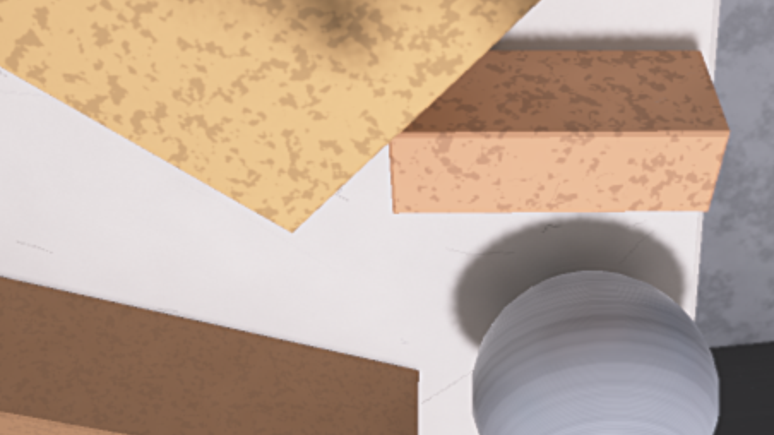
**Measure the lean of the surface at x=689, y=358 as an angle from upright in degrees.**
13 degrees

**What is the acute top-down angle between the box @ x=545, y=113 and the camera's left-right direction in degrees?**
3 degrees

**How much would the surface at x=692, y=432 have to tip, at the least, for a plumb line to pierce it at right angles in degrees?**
49 degrees

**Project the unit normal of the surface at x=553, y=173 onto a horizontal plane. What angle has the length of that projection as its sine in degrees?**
0 degrees

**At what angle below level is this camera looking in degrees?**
47 degrees

